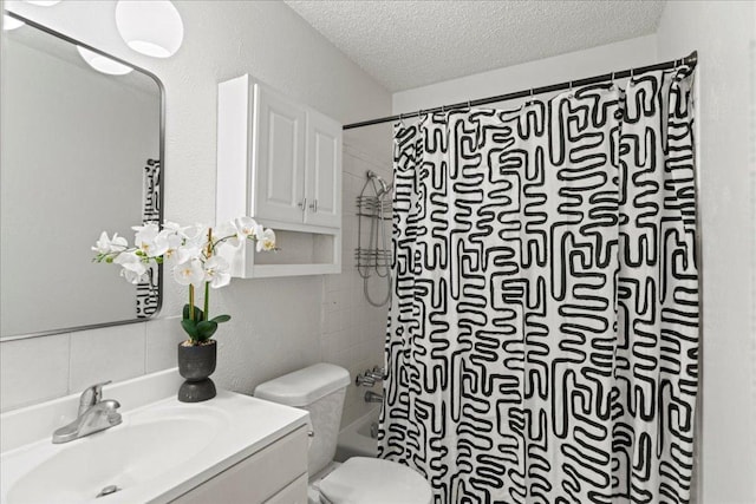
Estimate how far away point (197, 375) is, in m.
1.344
